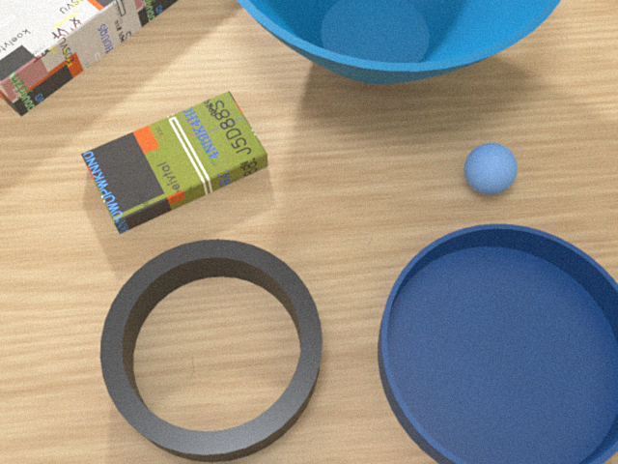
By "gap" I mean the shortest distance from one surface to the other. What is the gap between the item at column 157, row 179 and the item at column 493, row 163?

10cm

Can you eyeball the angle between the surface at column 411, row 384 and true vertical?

90 deg

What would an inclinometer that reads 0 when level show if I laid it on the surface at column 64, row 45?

89 deg

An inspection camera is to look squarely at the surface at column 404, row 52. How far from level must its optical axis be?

90 deg

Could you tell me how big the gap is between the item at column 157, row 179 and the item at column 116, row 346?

3cm

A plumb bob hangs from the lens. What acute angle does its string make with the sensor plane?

65 deg

